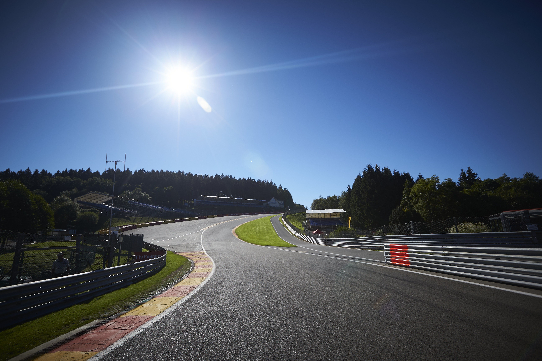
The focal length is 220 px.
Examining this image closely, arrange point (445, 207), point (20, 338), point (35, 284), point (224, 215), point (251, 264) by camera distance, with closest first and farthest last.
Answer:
point (20, 338), point (35, 284), point (251, 264), point (445, 207), point (224, 215)

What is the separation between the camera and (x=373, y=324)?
3680 millimetres

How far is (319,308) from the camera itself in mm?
4613

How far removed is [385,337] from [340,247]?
2183 cm

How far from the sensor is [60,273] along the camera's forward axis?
7.09 meters

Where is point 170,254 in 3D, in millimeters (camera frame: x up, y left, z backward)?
(-6002, 8133, -18109)

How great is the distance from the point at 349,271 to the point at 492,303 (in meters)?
4.22

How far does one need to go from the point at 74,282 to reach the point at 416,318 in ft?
25.8

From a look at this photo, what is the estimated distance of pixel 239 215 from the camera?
78375 mm

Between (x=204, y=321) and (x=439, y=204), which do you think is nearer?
(x=204, y=321)

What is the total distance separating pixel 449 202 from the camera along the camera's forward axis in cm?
3284

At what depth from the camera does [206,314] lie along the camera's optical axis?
452cm

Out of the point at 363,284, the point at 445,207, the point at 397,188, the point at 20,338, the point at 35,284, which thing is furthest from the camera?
the point at 397,188

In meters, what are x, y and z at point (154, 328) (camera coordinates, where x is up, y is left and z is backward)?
(-2.58, 2.03, -3.93)

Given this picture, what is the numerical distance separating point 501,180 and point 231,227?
65564 mm

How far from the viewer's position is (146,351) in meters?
3.10

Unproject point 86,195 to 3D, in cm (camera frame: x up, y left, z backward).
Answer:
(-493, 6159, -7488)

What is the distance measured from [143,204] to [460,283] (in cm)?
8317

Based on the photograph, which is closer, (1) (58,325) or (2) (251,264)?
(1) (58,325)

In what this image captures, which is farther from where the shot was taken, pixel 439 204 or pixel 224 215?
pixel 224 215

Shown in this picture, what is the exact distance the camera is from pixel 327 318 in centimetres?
405

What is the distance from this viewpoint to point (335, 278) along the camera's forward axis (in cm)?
731

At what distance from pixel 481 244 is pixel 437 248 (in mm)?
1933
